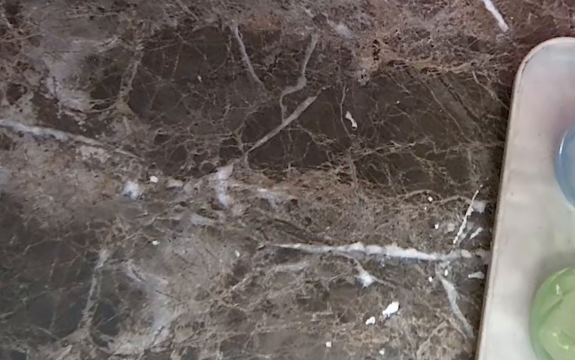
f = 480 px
Question: depth from camera for the point at x=30, y=164
A rough figure will do.
Answer: 28 cm

Question: depth from camera for the point at x=243, y=297
A rough figure will do.
Answer: 26 cm

Question: depth from camera for the point at x=483, y=111
A rough figure will do.
Answer: 26 cm

Question: depth from camera for the point at x=129, y=147
A rough figure will do.
Answer: 27 cm

Question: depth from camera for the point at x=341, y=300
A rough figure will do.
Answer: 26 cm

Question: depth from camera for the point at x=289, y=359
A rough figure will do.
Answer: 26 cm

Question: Measure how far the point at x=129, y=147 and the point at x=272, y=306 are from each other. A rough figure will do.
Answer: 10 cm

